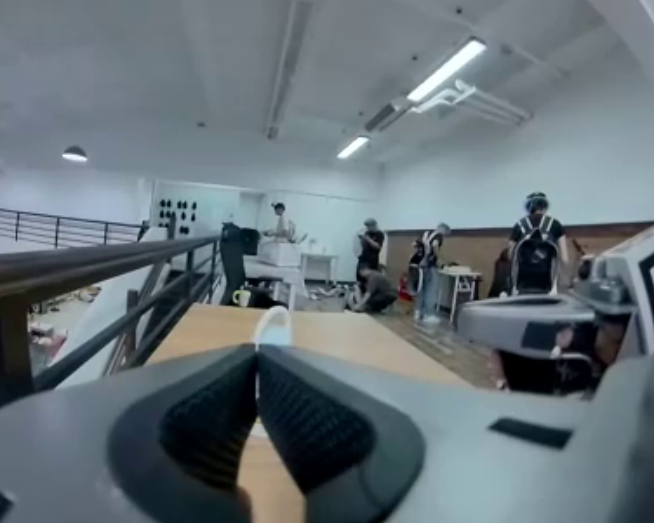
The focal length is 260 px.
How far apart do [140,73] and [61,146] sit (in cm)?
275.8

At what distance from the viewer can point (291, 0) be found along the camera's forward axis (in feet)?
5.880

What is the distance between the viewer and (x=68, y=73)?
7.313 feet

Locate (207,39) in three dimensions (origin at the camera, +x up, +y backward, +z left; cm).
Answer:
(281.7, -233.1, 137.5)

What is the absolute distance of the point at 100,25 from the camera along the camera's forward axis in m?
1.582

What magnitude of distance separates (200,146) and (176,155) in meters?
0.543

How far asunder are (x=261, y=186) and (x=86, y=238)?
4048 mm

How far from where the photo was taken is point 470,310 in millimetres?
207

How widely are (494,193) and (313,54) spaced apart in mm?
3207

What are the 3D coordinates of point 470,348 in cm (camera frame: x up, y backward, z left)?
(-104.1, -305.8, -170.3)

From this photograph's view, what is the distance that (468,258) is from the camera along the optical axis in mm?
4226

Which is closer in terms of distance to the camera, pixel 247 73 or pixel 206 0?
pixel 206 0

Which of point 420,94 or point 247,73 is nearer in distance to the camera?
point 420,94

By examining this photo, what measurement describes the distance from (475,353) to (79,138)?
7.612 meters

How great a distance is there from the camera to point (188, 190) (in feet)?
15.656

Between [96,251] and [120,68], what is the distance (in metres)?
4.458

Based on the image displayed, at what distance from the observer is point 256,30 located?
2304 mm

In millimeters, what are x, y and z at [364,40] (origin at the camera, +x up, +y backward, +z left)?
(2578, -2522, -595)

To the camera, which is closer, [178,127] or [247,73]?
[247,73]

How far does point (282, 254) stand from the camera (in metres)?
2.651

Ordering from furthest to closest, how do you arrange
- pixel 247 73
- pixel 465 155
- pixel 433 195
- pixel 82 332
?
1. pixel 433 195
2. pixel 465 155
3. pixel 247 73
4. pixel 82 332

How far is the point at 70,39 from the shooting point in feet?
5.209

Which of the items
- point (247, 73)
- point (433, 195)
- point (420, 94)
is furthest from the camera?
point (433, 195)
